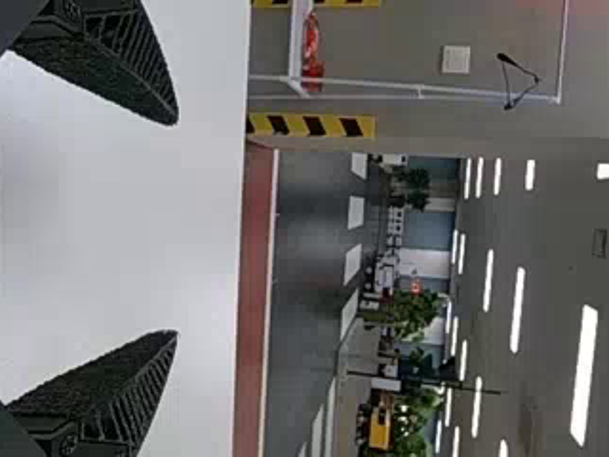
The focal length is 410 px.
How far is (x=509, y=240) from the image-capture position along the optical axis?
667.6cm

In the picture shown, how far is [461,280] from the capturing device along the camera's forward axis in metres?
10.477

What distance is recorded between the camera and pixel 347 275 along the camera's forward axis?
6918 millimetres

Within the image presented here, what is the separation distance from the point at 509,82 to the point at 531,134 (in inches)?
10.13

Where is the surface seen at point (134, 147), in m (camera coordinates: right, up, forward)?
(-0.127, 0.061, 0.321)

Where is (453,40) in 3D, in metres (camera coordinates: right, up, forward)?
(0.699, 0.877, 1.858)

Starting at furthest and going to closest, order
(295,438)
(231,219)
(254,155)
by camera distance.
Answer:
(295,438)
(254,155)
(231,219)

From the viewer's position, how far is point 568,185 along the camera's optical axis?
427.5 cm

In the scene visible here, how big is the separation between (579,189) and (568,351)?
65.16 inches

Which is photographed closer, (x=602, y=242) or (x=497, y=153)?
(x=497, y=153)

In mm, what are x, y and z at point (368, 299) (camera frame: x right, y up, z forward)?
(1434, -1588, 9090)

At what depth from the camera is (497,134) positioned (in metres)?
1.823

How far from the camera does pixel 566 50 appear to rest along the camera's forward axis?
1.732 meters

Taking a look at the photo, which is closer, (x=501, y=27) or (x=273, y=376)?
(x=501, y=27)

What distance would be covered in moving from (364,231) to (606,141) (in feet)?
22.982

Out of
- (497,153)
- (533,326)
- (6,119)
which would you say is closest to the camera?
(6,119)

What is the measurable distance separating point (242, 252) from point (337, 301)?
11.759ft

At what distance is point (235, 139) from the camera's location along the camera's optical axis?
486 millimetres

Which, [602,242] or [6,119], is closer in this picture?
[6,119]

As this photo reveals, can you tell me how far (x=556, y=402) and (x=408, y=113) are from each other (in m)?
3.896

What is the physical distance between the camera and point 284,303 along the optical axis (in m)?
3.672

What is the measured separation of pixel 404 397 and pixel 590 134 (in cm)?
1097.2

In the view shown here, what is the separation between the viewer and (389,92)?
192.0 cm
